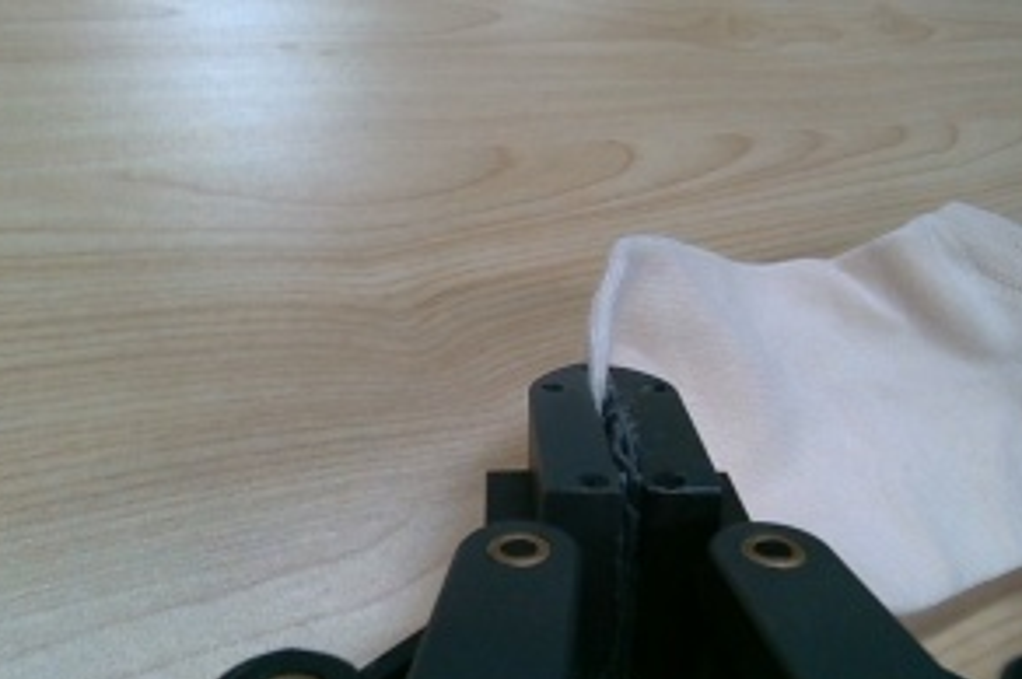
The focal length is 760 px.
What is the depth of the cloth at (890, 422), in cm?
18.4
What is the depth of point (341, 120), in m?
0.196
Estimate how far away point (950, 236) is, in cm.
18.5
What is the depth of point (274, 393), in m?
0.152
